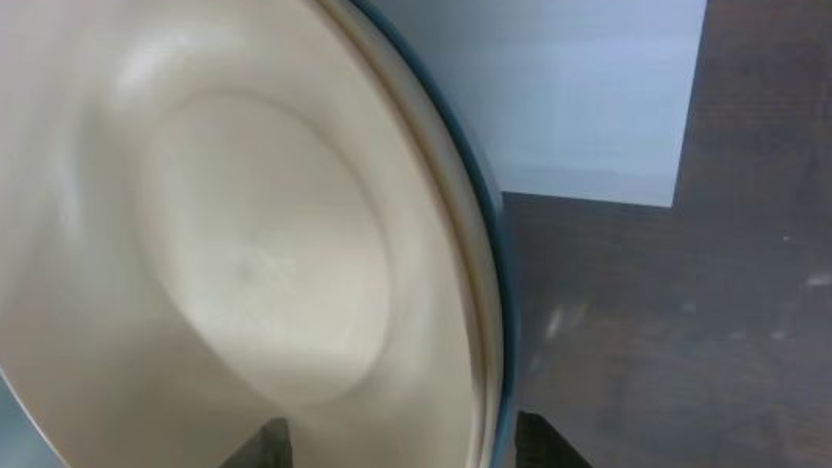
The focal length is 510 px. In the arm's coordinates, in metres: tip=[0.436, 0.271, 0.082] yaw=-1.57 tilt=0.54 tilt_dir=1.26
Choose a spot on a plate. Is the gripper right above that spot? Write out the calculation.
Plate: pixel (199, 234)
Where the gripper would land: (524, 303)
Offset right in the image: about -0.126 m
Offset up in the image: about 0.013 m
Image right, in the arm's axes = (cos(yaw), sin(yaw)) = (cos(-1.57), sin(-1.57)) = (0.001, -1.000)
Image up, in the arm's axes = (-sin(yaw), cos(yaw)) = (1.000, 0.001)
Move = offset right * image right + offset up * image up = -0.126 * (0.001, -1.000) + 0.013 * (1.000, 0.001) = (0.013, 0.126) m
Goal = tip + move = (0.436, 0.271) + (0.013, 0.126) = (0.449, 0.397) m
Distance to move = sqrt(0.013^2 + 0.126^2) = 0.127 m
Lined up (within 0.02 m)? 0.127 >= 0.02, so no
